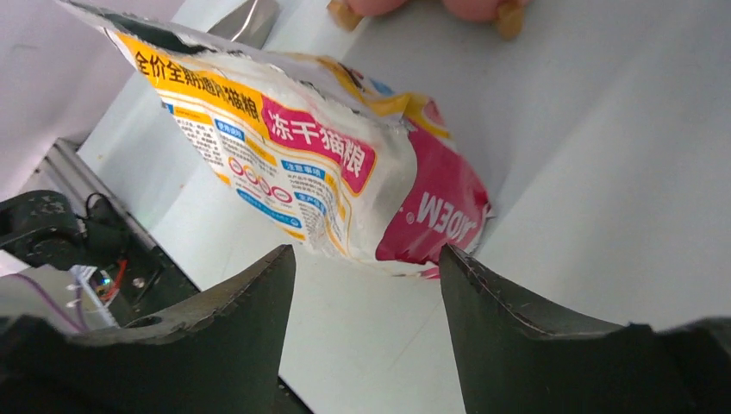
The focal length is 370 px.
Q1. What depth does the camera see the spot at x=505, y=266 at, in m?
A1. The camera is 0.376 m from the spot at x=505, y=266.

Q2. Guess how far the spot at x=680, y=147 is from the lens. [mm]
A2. Depth: 350 mm.

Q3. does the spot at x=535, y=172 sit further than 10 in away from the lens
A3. yes

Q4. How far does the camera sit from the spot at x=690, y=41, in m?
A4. 0.372 m from the camera.

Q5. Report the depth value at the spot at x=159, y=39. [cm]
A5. It's about 19.7 cm away.

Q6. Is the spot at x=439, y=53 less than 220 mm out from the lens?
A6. no

